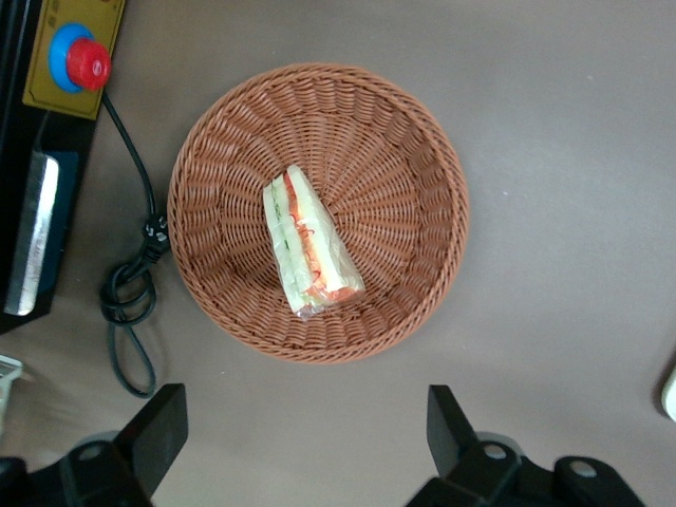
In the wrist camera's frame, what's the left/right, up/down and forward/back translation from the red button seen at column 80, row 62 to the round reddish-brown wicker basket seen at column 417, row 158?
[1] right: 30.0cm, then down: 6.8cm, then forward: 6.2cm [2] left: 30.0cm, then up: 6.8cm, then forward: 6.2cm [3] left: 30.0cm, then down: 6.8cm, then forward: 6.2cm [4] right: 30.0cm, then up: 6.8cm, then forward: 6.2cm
[1]

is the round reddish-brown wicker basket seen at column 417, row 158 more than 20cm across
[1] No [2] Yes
[2]

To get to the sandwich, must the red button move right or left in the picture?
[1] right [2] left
[1]

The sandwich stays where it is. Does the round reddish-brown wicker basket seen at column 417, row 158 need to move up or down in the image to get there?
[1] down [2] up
[1]

